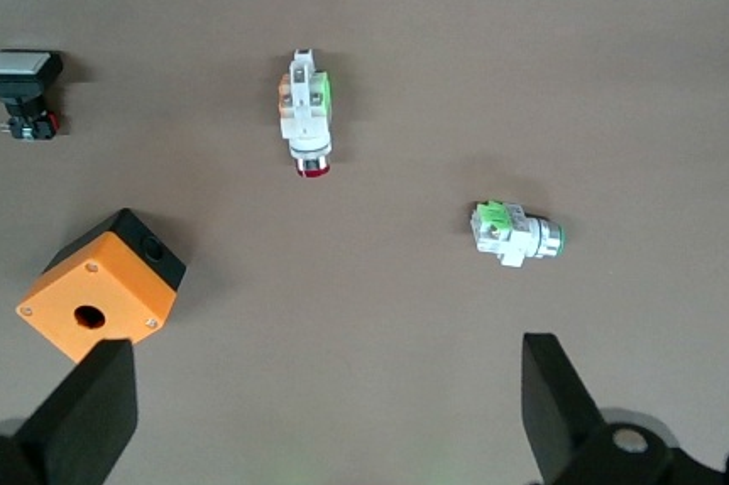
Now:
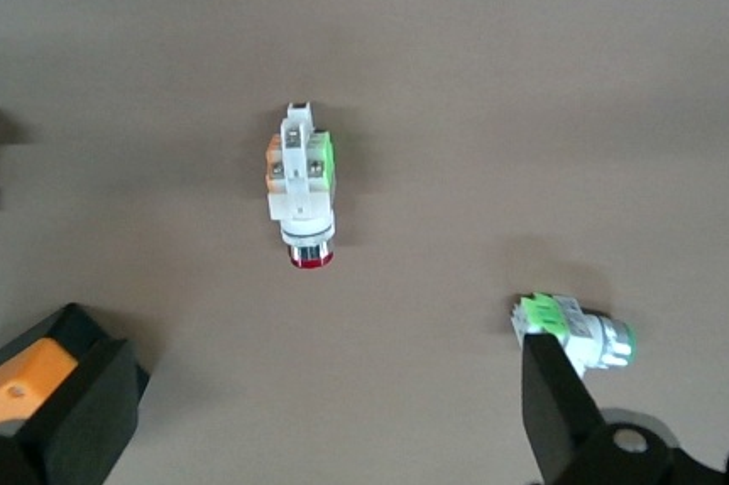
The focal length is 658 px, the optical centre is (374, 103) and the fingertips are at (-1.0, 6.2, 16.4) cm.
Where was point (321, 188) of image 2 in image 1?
[320, 114]
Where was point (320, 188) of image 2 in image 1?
[320, 114]
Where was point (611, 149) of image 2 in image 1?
[548, 86]
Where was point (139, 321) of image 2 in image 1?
[178, 223]
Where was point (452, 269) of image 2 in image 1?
[423, 181]
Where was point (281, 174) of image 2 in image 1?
[290, 103]
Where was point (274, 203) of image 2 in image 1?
[285, 126]
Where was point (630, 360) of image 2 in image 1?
[559, 251]
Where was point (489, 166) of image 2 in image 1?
[452, 99]
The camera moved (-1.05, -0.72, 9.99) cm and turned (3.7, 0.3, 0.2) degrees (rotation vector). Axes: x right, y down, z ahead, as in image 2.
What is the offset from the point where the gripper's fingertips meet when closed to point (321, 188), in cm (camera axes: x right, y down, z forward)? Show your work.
In image 1: (320, 114)
Lens distortion: small
Without the rotation = (320, 114) rotated by (-3.7, -0.3, -0.2) degrees = (316, 157)
Shift in y = 157 - 188 = -31 px
Pixels from centre = 157 - 103 = 54 px
Depth = (focal length * move down - pixels from centre * move ahead) / shift = (658 * (-0.72) - 54 * 9.99) / (-31) = (-473.76 - 539.46) / (-31) = -1013.22 / (-31) = 32.7 cm
Right of the camera = (x - centre x) * depth / focal length = (321 - 374) * 32.7 / 658 = -2.6 cm
Down from the camera = (y - centre y) * depth / focal length = (188 - 103) * 32.7 / 658 = 4.2 cm
Offset = (right, down, depth) - fingertips = (-2.6, 4.2, 32.7) - (-1.0, 6.2, 16.4) = (-1.6, -2.0, 16.3) cm
Is that point where the fingertips would close? no
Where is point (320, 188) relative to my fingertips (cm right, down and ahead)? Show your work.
In image 1: (320, 114)
Lens distortion: small
Without the rotation = (320, 114) rotated by (-3.7, -0.3, -0.2) degrees = (316, 157)
Shift in y = 157 - 188 = -31 px
Pixels from centre = 157 - 103 = 54 px
Depth = (focal length * move down - pixels from centre * move ahead) / shift = (658 * (-0.72) - 54 * 9.99) / (-31) = (-473.76 - 539.46) / (-31) = -1013.22 / (-31) = 32.7 cm
Right of the camera = (x - centre x) * depth / focal length = (320 - 374) * 32.7 / 658 = -2.7 cm
Down from the camera = (y - centre y) * depth / focal length = (188 - 103) * 32.7 / 658 = 4.2 cm
Offset = (right, down, depth) - fingertips = (-2.7, 4.2, 32.7) - (-1.0, 6.2, 16.4) = (-1.7, -2.0, 16.3) cm
Is that point where the fingertips would close? no
